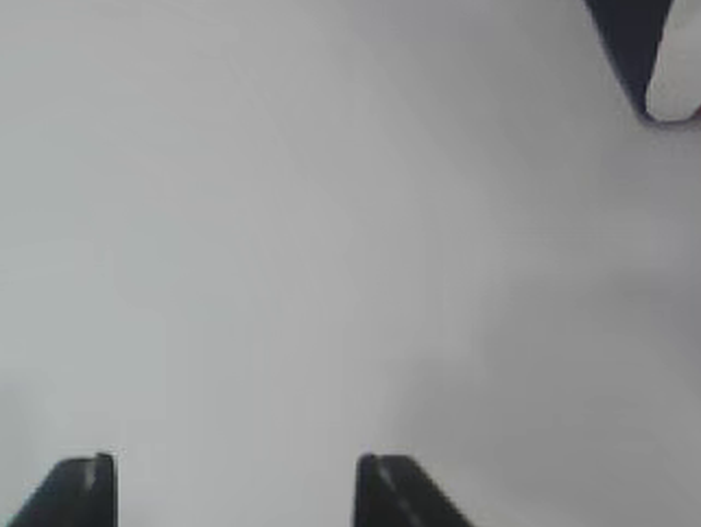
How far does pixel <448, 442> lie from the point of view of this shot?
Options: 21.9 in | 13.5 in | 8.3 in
13.5 in
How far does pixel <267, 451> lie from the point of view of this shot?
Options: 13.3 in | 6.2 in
13.3 in
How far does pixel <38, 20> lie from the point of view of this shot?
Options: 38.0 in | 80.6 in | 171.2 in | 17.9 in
17.9 in
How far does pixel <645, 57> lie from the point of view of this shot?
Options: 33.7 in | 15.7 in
15.7 in
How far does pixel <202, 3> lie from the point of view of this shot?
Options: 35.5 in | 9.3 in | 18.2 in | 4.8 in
18.2 in
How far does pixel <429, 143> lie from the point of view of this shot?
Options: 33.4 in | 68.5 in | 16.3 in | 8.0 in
16.3 in
